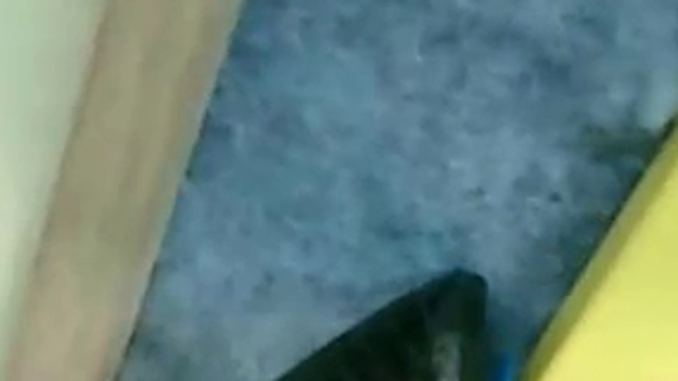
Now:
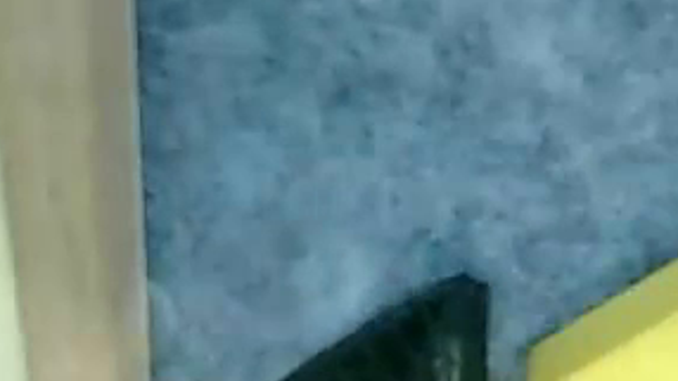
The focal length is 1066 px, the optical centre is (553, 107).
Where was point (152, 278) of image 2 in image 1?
[191, 175]
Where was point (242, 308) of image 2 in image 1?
[271, 229]
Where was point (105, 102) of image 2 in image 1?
out of view
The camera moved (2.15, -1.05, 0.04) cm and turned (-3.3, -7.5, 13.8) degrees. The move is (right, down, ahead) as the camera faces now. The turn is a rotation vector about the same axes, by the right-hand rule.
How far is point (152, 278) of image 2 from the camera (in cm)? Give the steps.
In image 1: (191, 175)
Lens distortion: small
Corrected for the turn = (191, 175) rotated by (3.3, 7.5, -13.8) degrees = (359, 178)
Disparity in x = 359 − 152 = 207 px
Pixels from centre = 359 − 553 = -194 px
Depth = (focal length × move right − pixels from centre × move ahead) / disparity = (1066 × 2.15 − (-194) × 0.04) / 207 = (2291.9 − (-7.76)) / 207 = 2299.66 / 207 = 11.1 cm
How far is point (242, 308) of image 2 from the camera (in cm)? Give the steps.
In image 1: (271, 229)
Lens distortion: small
Corrected for the turn = (271, 229) rotated by (3.3, 7.5, -13.8) degrees = (445, 211)
Disparity in x = 445 − 242 = 203 px
Pixels from centre = 445 − 553 = -108 px
Depth = (focal length × move right − pixels from centre × move ahead) / disparity = (1066 × 2.15 − (-108) × 0.04) / 203 = (2291.9 − (-4.32)) / 203 = 2296.22 / 203 = 11.3 cm
